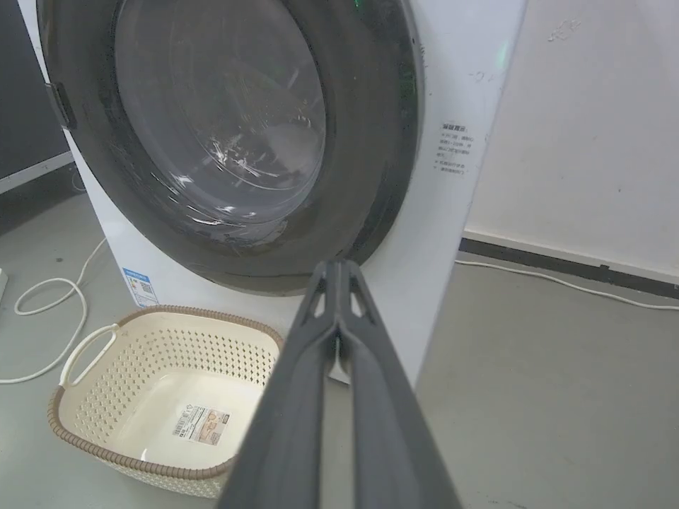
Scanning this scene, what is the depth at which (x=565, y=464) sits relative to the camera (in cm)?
54.8

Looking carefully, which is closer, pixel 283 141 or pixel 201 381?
pixel 283 141

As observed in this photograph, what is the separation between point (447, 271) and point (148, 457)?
53.3cm

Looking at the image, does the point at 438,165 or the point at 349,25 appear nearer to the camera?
the point at 349,25

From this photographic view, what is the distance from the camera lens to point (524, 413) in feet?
2.027

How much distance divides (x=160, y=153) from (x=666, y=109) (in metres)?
0.924

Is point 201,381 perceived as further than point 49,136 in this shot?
No

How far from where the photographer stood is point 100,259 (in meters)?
0.925

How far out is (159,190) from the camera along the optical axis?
49.3cm

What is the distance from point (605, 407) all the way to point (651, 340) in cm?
25.0

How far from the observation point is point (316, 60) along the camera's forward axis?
0.312 metres

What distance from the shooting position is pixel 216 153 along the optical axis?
0.495 m

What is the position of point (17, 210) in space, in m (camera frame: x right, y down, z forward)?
(-1.126, -0.155, 1.138)

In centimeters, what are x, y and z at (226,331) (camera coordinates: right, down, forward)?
(-19.3, 13.2, 58.7)

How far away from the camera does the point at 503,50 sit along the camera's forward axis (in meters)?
0.274

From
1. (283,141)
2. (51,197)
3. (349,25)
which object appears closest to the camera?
(349,25)

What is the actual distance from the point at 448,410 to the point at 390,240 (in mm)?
384

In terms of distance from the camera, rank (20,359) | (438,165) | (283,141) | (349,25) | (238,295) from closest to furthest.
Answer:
(349,25) < (438,165) < (283,141) < (238,295) < (20,359)

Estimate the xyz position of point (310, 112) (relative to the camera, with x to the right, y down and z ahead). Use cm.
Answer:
(-3.5, -16.7, 40.2)

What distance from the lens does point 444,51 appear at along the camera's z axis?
289 millimetres

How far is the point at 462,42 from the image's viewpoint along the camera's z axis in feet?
0.922

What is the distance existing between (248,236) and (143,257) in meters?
0.298

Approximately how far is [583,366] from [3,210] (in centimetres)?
174.8
